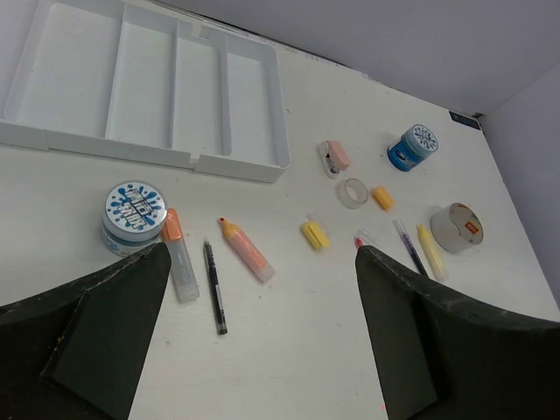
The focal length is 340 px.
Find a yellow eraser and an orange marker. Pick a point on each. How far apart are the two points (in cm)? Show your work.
Yellow eraser: pixel (380, 192), depth ≈ 60.1 cm
Orange marker: pixel (238, 240), depth ≈ 45.0 cm
Difference across the image ≈ 24.3 cm
Depth difference = 60.1 - 45.0 = 15.1 cm
Distance = sqrt(difference across the image^2 + depth difference^2) = sqrt(24.3^2 + 15.1^2) = 28.6 cm
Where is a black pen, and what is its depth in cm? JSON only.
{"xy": [213, 276], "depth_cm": 42.0}
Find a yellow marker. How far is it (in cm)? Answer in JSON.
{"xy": [426, 240], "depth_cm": 60.6}
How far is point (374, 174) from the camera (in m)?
0.640
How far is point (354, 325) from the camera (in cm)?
48.0
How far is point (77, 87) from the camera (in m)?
0.459
